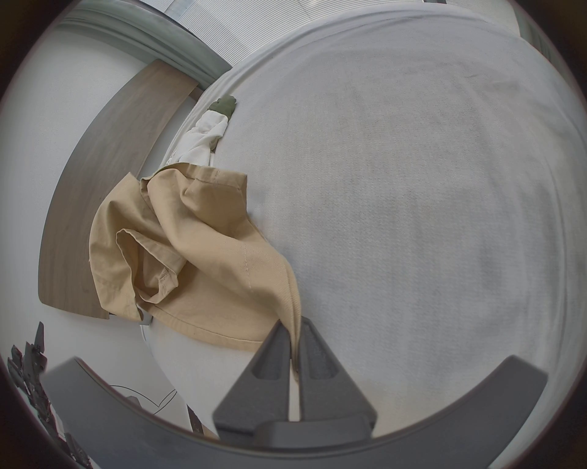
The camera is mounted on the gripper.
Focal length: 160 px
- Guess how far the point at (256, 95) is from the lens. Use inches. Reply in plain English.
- From the viewpoint of this photo, the point at (256, 95) is 9.3 inches away.
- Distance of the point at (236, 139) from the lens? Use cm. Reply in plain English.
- Relative to the camera, the point at (236, 139) sits at a depth of 21.5 centimeters.
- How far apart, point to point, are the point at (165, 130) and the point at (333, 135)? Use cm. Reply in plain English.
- Between the point at (165, 130) and the point at (333, 135), the distance is 106.8 centimeters.
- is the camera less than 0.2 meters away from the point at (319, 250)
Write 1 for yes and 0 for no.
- 1
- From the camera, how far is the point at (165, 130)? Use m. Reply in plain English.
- The point at (165, 130) has a depth from the camera of 0.655 meters.
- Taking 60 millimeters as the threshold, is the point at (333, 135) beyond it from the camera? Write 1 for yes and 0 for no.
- 1
